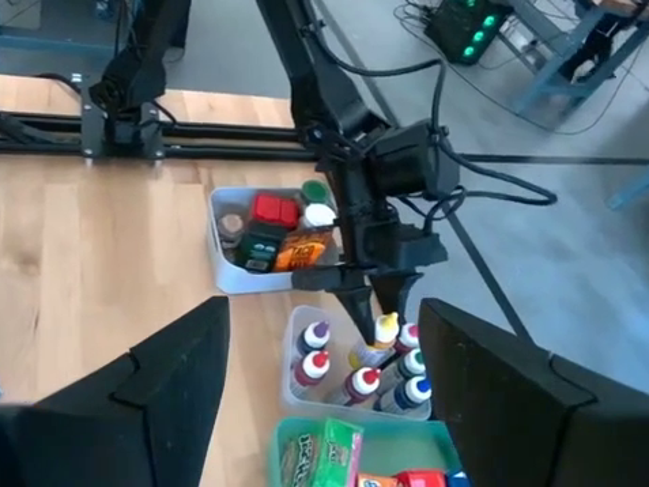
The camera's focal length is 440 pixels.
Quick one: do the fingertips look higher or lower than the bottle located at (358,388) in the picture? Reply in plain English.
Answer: The fingertips are higher in the picture.
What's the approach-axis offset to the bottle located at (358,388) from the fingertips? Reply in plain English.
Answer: The fingertips would draw even with the bottle located at (358,388) after a forward move of 31.8 cm.
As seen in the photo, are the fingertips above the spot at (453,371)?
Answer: Yes.
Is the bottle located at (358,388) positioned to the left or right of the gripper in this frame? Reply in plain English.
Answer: With the gripper as reference, the bottle located at (358,388) sits to the right.
